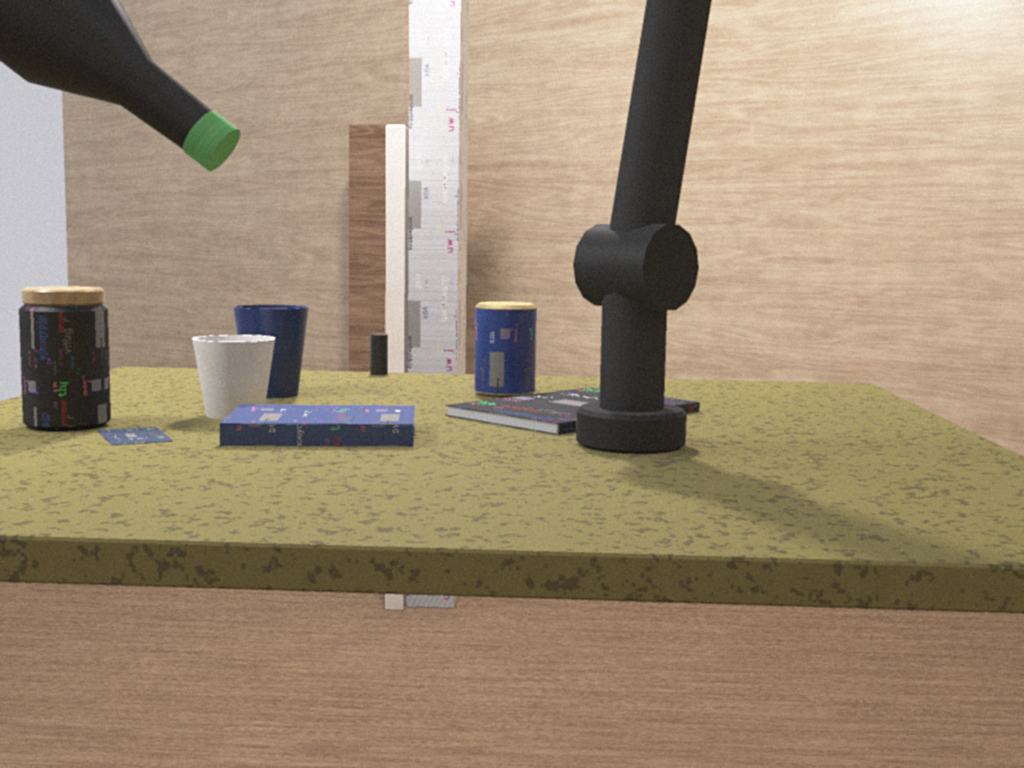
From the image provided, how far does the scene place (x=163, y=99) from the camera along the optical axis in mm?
661

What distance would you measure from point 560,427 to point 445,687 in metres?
1.518

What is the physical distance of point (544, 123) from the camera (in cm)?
403.2

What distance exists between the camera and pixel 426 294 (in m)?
2.939

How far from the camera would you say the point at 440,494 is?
86.2 centimetres

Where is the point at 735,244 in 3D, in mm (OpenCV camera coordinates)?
(696, -434, 3635)

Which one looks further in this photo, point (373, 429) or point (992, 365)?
point (992, 365)

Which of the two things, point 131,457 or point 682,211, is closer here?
point 131,457

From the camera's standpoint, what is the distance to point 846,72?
3.374 metres

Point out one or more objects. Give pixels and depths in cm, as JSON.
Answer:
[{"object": "cup", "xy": [285, 343], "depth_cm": 133.7}, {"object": "cylinder", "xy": [378, 354], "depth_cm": 158.4}]

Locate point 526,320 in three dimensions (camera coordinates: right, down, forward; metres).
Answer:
(0.017, -0.075, 1.380)

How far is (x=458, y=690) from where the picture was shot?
98.16 inches

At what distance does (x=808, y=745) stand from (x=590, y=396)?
124.6cm

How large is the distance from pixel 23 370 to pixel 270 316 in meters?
0.297

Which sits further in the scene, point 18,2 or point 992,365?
point 992,365

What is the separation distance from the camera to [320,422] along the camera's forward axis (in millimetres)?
1053

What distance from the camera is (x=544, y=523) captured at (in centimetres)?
77.9

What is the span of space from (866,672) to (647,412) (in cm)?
183.6
